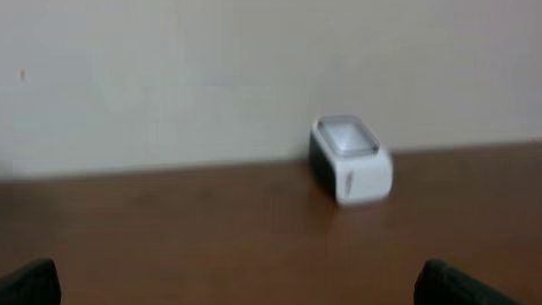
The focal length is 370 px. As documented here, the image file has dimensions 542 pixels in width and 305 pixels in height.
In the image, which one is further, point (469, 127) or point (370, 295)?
point (469, 127)

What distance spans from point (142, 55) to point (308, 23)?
0.263 metres

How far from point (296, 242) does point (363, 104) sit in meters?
0.323

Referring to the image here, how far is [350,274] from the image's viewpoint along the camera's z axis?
40.4 centimetres

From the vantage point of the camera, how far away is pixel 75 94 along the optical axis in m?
0.548

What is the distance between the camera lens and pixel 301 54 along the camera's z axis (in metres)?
0.612

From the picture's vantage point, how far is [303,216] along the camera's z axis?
504 millimetres

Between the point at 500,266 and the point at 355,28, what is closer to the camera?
the point at 500,266

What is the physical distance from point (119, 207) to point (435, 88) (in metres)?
0.574

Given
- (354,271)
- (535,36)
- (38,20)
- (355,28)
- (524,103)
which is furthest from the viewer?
(524,103)

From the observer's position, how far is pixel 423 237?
47.3cm

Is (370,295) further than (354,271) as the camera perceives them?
No

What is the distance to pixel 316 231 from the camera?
0.474 m

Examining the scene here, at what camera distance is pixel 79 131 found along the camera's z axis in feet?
1.873

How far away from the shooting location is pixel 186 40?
558 mm

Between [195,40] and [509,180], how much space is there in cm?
54.2

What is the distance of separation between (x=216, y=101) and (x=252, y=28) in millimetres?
129

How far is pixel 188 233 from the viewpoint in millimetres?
458

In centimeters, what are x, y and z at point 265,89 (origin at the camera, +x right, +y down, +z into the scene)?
(-1.0, -10.5, 62.0)

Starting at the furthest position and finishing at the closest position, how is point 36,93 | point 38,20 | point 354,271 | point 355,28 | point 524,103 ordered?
point 524,103
point 355,28
point 36,93
point 38,20
point 354,271

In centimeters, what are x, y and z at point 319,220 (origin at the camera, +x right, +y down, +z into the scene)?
(6.2, 8.8, 49.7)

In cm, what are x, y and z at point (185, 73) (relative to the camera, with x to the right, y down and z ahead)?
(-13.6, -12.5, 57.6)

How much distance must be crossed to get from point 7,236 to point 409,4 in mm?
678
